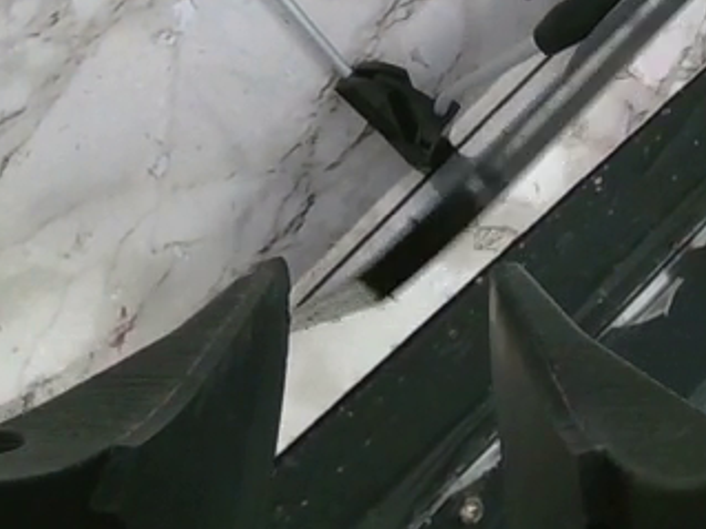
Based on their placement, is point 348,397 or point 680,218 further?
point 680,218

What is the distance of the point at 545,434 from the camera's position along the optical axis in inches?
3.27

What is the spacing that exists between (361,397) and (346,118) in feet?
0.362

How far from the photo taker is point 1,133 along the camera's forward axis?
0.945 feet

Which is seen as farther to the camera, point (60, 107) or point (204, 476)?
point (60, 107)

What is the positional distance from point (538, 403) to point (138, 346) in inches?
9.65

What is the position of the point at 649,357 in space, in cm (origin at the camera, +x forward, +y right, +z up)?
(40.6, 14.0, -4.4)

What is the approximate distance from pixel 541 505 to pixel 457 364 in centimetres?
28.2

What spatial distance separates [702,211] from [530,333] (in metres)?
0.341

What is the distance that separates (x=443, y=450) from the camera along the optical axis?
0.369m

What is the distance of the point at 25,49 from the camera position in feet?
0.942

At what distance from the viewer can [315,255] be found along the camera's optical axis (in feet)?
1.103

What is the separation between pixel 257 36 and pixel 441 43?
77 mm

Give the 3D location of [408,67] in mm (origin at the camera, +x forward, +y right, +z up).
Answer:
(342, 22, 79)

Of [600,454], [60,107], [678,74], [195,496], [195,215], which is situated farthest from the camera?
[678,74]

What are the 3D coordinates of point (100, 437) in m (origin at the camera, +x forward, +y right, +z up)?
(0.080, -0.022, -0.015)

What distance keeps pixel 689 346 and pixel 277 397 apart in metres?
0.330

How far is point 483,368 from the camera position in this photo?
37.3 centimetres

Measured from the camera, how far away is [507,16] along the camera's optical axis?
35.6 cm

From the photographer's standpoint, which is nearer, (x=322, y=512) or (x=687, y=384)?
(x=322, y=512)

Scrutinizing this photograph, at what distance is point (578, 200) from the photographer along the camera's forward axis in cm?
38.3

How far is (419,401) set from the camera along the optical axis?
1.188 feet

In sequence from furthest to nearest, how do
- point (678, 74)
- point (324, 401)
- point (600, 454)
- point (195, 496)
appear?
point (678, 74)
point (324, 401)
point (195, 496)
point (600, 454)
